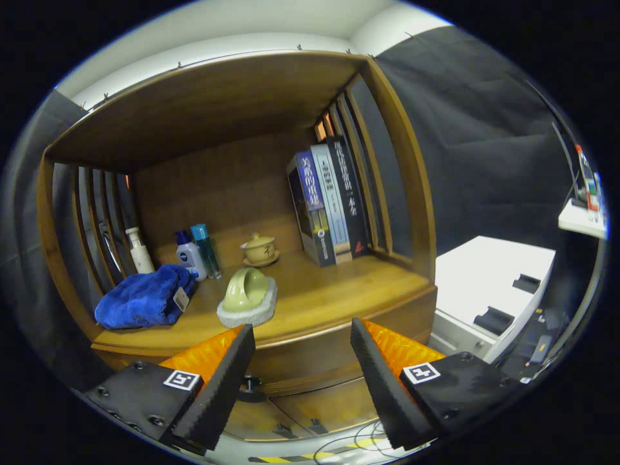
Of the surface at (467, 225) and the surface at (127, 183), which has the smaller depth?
the surface at (127, 183)

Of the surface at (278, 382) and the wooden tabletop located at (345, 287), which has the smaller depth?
the surface at (278, 382)

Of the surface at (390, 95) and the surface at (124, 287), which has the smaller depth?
the surface at (390, 95)

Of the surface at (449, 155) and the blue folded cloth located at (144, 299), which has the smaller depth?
the blue folded cloth located at (144, 299)

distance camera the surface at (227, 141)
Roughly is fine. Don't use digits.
forty-nine centimetres

